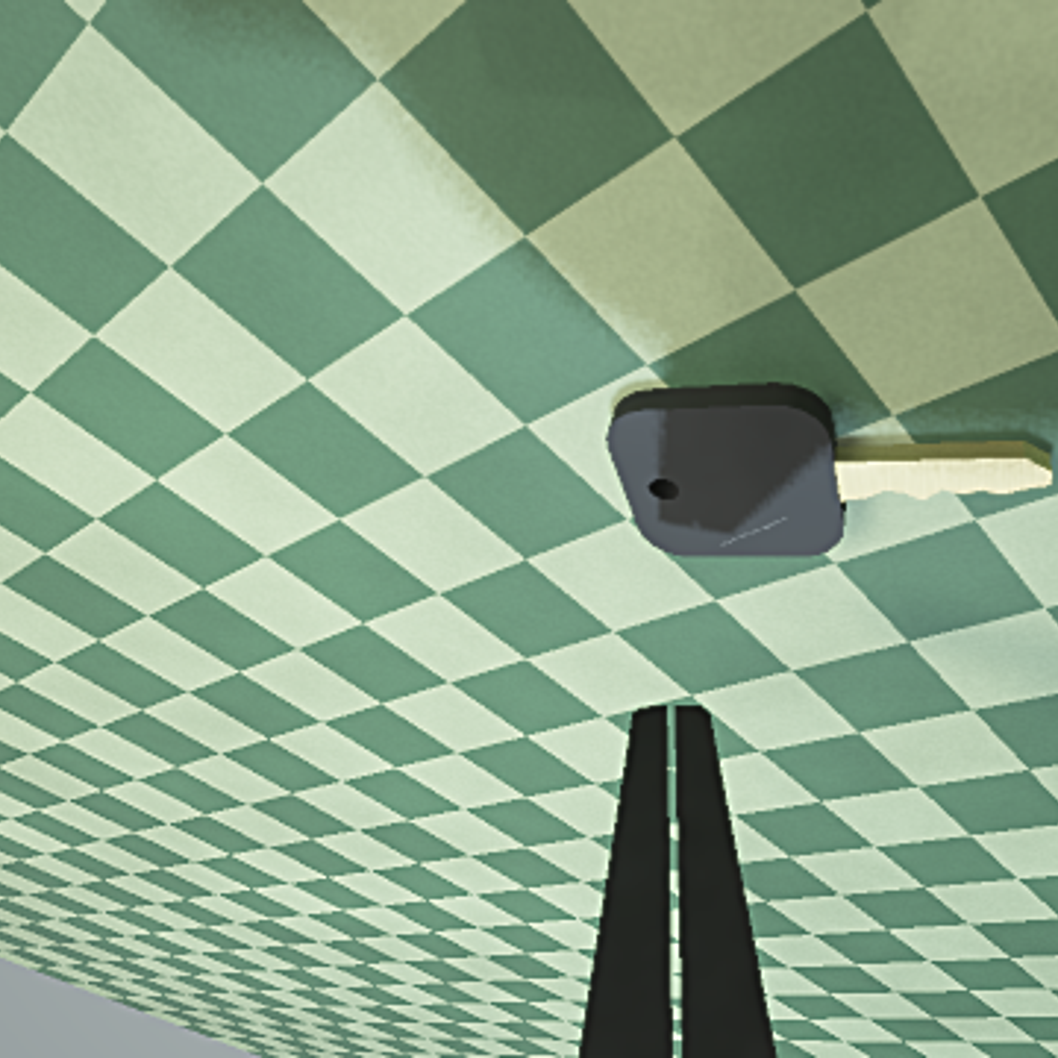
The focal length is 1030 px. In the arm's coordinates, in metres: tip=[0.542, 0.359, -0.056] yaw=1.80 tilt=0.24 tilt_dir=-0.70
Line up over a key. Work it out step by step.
Key: pixel (777, 468)
Spot straight below the gripper: (707, 537)
Offset right in the picture ~ 0.009 m
Offset up in the picture ~ 0.020 m
Picture right, in the arm's axes = (cos(yaw), sin(yaw)) = (cos(1.80), sin(1.80)) = (-0.227, 0.974)
Picture up, in the arm's axes = (-sin(yaw), cos(yaw)) = (-0.974, -0.227)
Move = offset right * picture right + offset up * picture up = 0.009 * (-0.227, 0.974) + 0.020 * (-0.974, -0.227) = (-0.022, 0.004) m
Goal = tip + move = (0.542, 0.359) + (-0.022, 0.004) = (0.520, 0.363) m
Length of the move = sqrt((-0.022)**2 + 0.004**2) = 0.022 m
Already lined up (within 0.02 m)? 0.022 >= 0.02, so no
